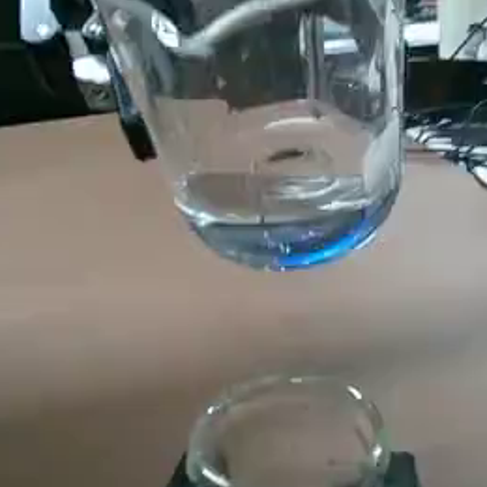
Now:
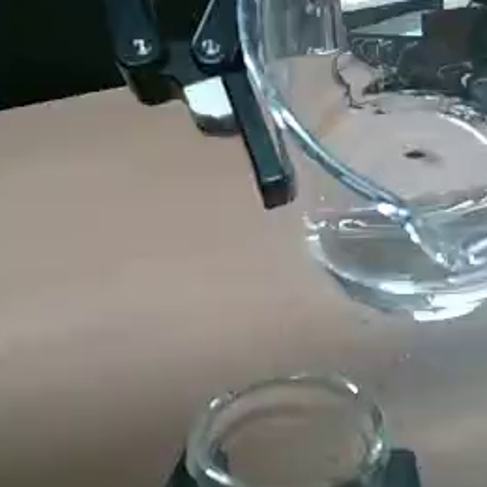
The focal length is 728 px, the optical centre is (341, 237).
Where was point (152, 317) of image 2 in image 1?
[117, 312]
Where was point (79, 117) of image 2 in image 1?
[88, 136]
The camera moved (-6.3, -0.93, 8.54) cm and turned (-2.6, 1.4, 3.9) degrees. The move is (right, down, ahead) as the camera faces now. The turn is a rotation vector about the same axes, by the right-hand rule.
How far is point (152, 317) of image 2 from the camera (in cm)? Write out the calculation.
Match in image 1: (117, 312)
Lens distortion: small
With the camera's turn undone = (117, 312) rotated by (2.6, -1.4, -3.9) degrees = (103, 295)
Shift in x = 103 - 152 = -49 px
Pixels from centre = 103 - 341 = -238 px
Depth = (focal length × move right - pixels from centre × move ahead) / shift = (728 × (-6.3) - (-238) × 8.54) / (-49) = (-4586.4 - (-2032.52)) / (-49) = -2553.88 / (-49) = 52.1 cm
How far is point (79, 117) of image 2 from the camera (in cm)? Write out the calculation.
Match in image 1: (88, 136)
Lens distortion: small
With the camera's turn undone = (88, 136) rotated by (2.6, -1.4, -3.9) degrees = (59, 119)
Shift in x = 59 - 79 = -20 px
Pixels from centre = 59 - 341 = -282 px
Depth = (focal length × move right - pixels from centre × move ahead) / shift = (728 × (-6.3) - (-282) × 8.54) / (-20) = (-4586.4 - (-2408.28)) / (-20) = -2178.12 / (-20) = 108.9 cm
